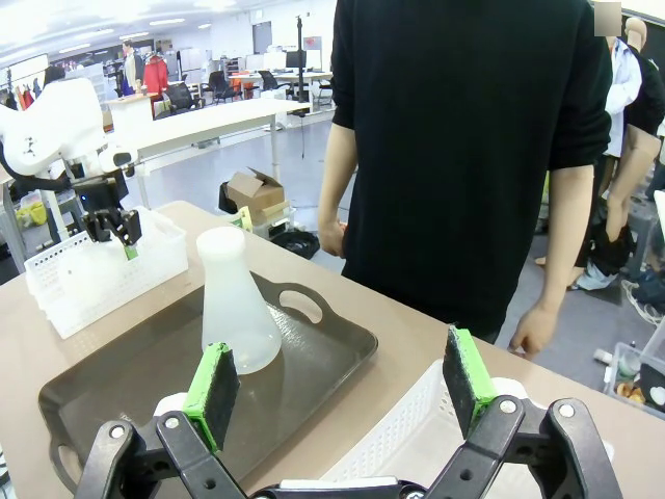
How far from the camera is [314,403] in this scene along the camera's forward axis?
0.41 meters

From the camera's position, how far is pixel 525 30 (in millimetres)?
339

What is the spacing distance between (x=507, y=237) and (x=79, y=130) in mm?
654

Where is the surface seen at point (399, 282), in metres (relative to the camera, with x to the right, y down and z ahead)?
(0.107, 0.038, 0.600)

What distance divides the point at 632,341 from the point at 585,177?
1.47 m

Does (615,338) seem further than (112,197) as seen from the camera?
Yes

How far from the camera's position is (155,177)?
12.376 ft

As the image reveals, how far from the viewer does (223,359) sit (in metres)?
0.12

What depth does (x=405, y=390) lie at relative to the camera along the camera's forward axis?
1.406 ft

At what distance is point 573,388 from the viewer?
0.40m

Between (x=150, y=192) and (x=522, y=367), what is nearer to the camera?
(x=522, y=367)

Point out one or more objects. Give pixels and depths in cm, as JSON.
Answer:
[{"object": "tray", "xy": [124, 385], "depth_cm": 42.5}]

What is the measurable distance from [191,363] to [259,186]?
2.03m

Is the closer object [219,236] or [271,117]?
[219,236]

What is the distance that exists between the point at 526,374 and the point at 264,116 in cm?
189.0

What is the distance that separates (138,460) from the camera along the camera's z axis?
80 millimetres

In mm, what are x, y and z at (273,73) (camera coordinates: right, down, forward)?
(-936, -2913, 5397)

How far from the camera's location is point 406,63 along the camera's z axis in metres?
0.42
